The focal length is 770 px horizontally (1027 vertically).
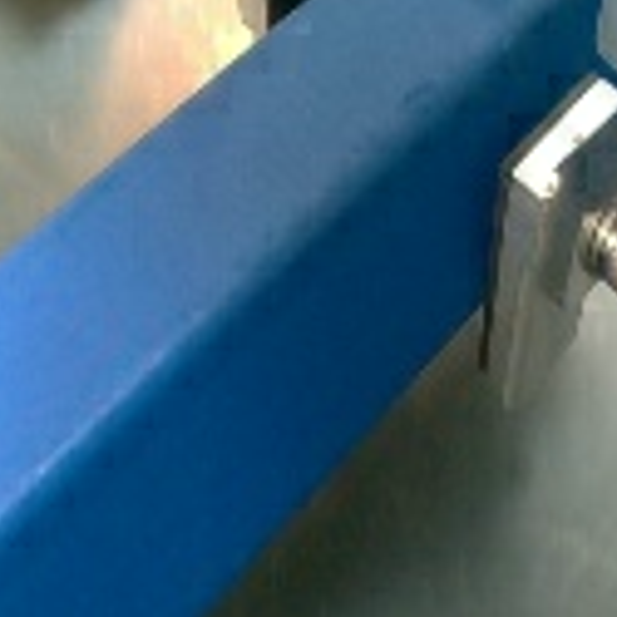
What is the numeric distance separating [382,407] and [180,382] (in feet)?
0.125

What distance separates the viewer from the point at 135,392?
0.091 meters

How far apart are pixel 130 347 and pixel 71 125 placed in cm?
13.2

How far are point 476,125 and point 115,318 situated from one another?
54mm

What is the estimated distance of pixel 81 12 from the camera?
0.767ft

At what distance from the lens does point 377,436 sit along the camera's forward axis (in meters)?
0.160

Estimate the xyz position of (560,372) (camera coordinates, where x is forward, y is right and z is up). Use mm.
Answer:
(162, 54, -10)

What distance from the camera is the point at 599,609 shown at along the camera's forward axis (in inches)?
5.42

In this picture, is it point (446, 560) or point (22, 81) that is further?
point (22, 81)

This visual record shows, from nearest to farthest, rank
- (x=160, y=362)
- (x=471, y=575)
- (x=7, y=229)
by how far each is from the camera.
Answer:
(x=160, y=362)
(x=471, y=575)
(x=7, y=229)

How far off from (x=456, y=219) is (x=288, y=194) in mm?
28

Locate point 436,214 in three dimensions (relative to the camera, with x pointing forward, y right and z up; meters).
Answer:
(0.112, 0.019, 0.010)

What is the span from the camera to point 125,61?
222mm

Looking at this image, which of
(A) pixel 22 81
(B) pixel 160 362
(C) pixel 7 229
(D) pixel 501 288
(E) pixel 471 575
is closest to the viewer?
(B) pixel 160 362

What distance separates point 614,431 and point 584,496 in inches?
0.53

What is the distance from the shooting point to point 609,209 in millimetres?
108

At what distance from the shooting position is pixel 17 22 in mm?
234

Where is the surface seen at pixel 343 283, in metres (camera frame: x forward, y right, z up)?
(0.104, 0.005, 0.002)

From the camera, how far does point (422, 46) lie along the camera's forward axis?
0.110m

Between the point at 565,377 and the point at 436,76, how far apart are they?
7.5 cm

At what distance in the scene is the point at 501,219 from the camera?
0.364 feet

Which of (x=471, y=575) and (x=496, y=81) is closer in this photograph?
(x=496, y=81)
